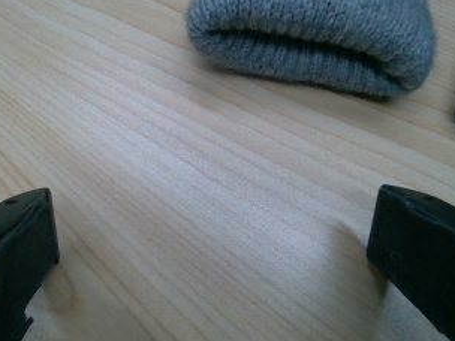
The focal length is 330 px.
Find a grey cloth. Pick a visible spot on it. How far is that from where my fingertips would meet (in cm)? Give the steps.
Where the fingertips would meet: at (207, 193), depth ≈ 11.2 cm
Grey cloth: at (349, 44), depth ≈ 10.4 cm
Forward = object depth - fingertip depth = 10.4 - 11.2 = -0.8 cm
Right of the fingertips ≈ 4.5 cm
Down from the fingertips ≈ -4.9 cm
Straight-line distance = √(forward² + right² + down²) = √((-0.8)² + 4.5² + (-4.9)²) = 6.7 cm
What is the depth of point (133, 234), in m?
0.10
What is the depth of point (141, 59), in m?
0.13
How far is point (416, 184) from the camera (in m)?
0.11
